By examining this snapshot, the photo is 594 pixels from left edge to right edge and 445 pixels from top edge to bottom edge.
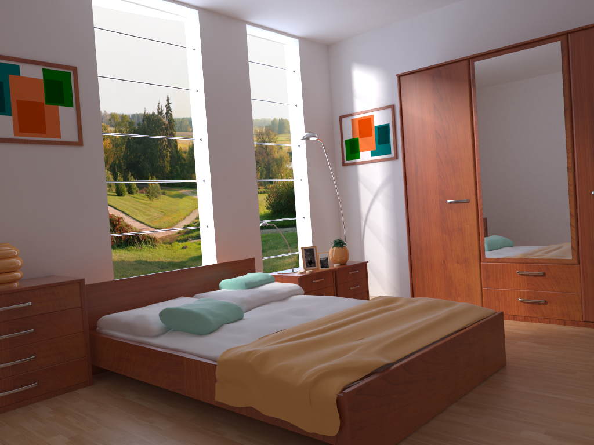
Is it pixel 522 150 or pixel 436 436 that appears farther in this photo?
pixel 522 150

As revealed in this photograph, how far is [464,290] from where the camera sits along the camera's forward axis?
4024mm

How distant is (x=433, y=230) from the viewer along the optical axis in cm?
417

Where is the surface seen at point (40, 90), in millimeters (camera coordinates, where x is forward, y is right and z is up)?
(3190, -1588, 818)

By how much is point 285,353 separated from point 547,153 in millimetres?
2473

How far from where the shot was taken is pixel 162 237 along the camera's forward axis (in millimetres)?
6103

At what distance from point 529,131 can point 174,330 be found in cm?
273

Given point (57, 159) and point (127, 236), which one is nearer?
point (57, 159)

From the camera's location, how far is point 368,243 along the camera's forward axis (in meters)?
5.16

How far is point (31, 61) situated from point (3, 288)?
1.41m

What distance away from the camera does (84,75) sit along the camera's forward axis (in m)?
3.41

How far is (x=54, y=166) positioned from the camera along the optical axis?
3242 mm

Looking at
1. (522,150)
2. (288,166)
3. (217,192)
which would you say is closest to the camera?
(522,150)

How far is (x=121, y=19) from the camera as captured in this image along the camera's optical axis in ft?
19.2

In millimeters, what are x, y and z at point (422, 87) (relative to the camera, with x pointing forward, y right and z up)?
(4149, 1008, 1088)

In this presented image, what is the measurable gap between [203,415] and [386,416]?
3.03ft

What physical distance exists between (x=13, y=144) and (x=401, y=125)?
286cm

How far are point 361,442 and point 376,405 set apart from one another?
146mm

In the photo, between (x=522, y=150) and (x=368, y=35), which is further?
(x=368, y=35)

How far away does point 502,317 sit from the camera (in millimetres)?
2799

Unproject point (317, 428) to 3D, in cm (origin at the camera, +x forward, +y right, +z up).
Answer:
(184, 7, -74)

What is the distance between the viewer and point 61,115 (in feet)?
10.8

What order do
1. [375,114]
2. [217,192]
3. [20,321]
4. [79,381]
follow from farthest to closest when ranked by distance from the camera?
[375,114], [217,192], [79,381], [20,321]
